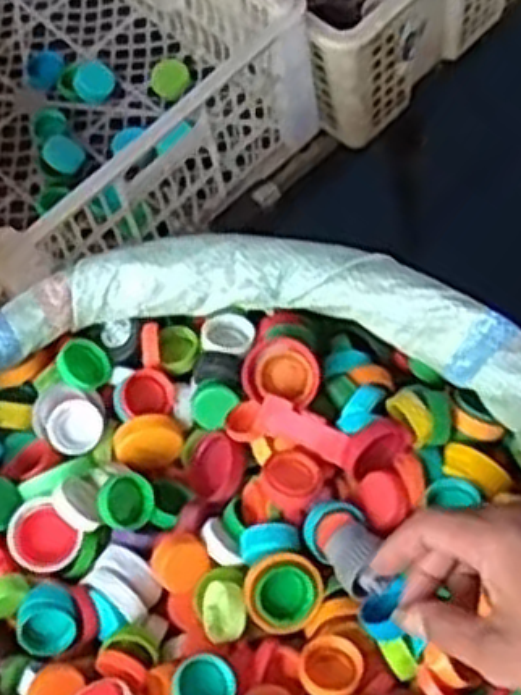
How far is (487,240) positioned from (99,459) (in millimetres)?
865

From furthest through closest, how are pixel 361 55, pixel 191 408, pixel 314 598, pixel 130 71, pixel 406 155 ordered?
pixel 406 155 → pixel 130 71 → pixel 361 55 → pixel 191 408 → pixel 314 598

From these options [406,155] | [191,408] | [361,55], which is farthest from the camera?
[406,155]

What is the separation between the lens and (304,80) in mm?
806

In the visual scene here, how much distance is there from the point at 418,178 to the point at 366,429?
813 millimetres

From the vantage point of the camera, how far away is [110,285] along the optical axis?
25.69 inches

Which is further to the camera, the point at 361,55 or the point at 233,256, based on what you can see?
the point at 361,55

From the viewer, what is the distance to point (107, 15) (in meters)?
0.96

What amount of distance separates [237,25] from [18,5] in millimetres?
244

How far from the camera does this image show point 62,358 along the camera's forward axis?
667 millimetres

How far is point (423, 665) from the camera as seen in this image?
22.20 inches

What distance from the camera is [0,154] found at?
90.0cm

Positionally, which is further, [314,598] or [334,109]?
[334,109]

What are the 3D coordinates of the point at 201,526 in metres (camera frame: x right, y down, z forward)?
(-0.033, 0.099, 0.625)

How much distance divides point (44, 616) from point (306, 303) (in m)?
0.22

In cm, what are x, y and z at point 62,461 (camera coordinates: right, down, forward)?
(-11.4, 6.5, 64.3)

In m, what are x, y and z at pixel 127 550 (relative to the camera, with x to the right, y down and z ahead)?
(-0.073, 0.110, 0.615)

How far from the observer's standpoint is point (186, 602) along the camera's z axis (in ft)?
1.99

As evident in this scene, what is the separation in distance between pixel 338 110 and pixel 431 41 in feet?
0.32

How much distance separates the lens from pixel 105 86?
90.9 centimetres

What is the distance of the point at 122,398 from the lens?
653 mm

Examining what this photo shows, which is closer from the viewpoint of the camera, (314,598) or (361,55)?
(314,598)

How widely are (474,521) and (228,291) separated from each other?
22.7 centimetres
